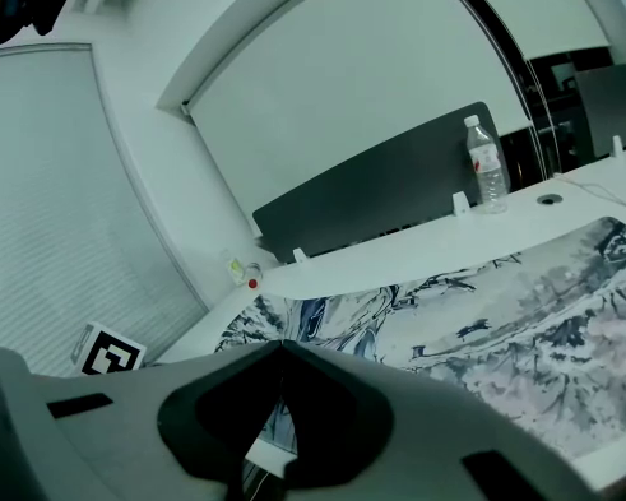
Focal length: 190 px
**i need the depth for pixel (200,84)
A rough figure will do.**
The camera is 26 in from pixel (200,84).

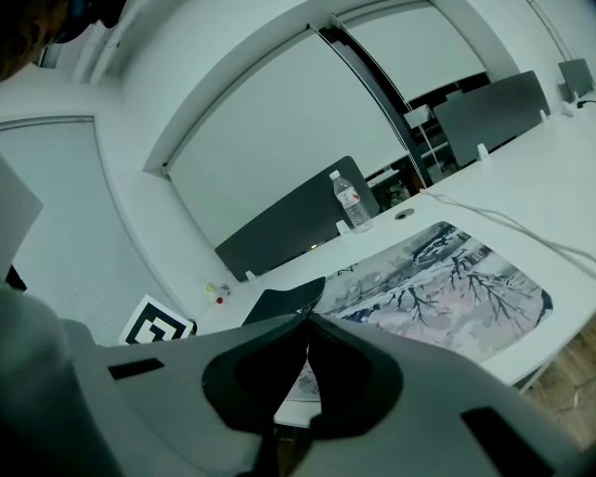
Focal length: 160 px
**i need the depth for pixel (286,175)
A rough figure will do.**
The camera is 30 in from pixel (286,175).

